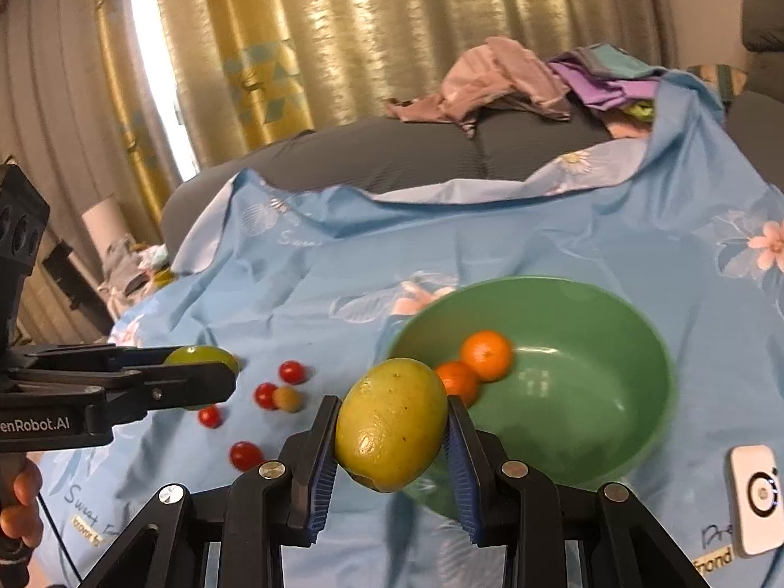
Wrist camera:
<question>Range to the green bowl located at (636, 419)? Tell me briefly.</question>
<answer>19.7 cm.</answer>
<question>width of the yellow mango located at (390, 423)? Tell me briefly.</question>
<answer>Approximately 3.3 cm.</answer>
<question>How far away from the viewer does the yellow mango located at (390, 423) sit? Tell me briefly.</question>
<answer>9.3 cm, roughly.</answer>
